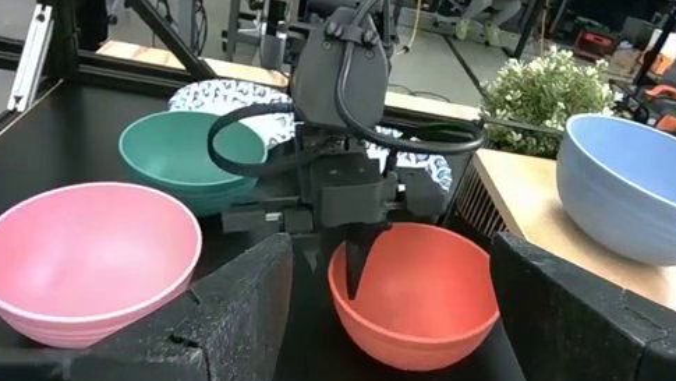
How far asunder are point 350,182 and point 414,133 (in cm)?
53.1

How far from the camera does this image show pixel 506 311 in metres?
0.098

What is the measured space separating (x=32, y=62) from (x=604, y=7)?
16.745ft

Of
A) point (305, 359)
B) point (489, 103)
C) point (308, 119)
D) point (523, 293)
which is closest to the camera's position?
point (523, 293)

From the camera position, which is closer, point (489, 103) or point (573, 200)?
point (573, 200)

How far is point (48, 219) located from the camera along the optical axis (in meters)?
0.397

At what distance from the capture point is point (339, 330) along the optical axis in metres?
0.434

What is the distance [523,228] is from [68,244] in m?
0.390

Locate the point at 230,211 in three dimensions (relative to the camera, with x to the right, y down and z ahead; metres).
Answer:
(-0.085, 0.017, 0.368)

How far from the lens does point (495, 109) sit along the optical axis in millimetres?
550

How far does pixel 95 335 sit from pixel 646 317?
340mm

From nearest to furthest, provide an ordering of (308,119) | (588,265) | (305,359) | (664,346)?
(664,346), (308,119), (588,265), (305,359)

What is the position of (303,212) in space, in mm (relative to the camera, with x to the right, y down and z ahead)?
(-27, 18, 362)

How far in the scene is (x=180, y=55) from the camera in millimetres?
756

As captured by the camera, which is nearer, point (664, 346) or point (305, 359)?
point (664, 346)

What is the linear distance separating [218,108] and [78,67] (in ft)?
0.834

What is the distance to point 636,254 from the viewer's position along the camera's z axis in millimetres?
316

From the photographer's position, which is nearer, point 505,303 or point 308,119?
point 505,303

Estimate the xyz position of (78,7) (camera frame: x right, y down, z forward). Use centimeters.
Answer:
(-40.7, -28.7, 72.8)

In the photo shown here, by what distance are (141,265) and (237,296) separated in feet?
1.295

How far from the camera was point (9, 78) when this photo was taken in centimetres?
73.3

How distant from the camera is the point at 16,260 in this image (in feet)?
1.214

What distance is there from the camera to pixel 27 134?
23.82 inches
